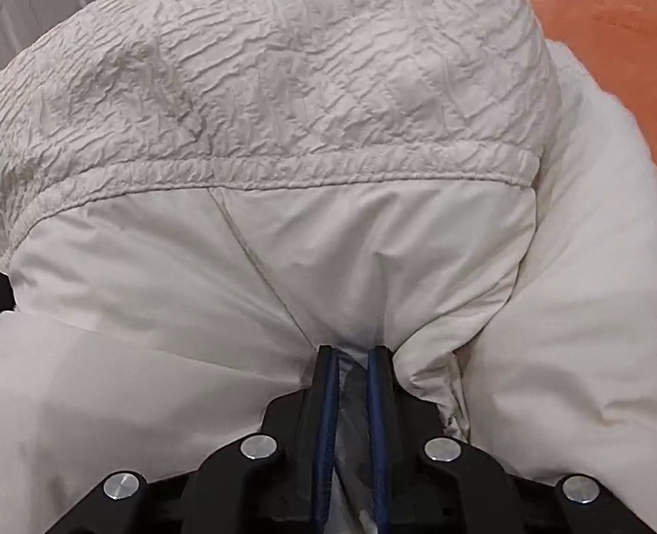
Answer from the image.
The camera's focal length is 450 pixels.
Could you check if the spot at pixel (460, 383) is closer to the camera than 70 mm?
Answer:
No
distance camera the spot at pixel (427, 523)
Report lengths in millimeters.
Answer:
Approximately 61 mm
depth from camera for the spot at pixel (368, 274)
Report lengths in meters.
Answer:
Approximately 0.093 m
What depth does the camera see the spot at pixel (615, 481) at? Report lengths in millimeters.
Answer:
Approximately 56 mm
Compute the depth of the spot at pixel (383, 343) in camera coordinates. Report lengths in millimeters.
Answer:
Approximately 104 mm
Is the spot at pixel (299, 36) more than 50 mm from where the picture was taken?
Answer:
Yes
